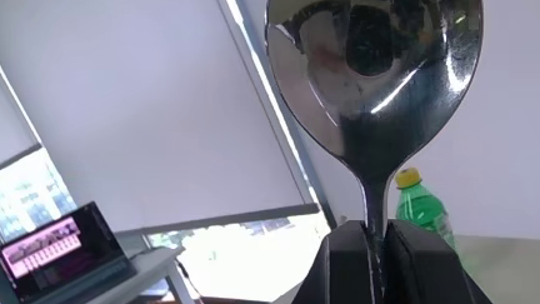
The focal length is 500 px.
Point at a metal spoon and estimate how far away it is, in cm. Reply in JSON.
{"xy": [374, 31], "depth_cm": 10.6}
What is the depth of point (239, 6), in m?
1.057
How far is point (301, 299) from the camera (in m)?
0.076
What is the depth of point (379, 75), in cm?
10.7
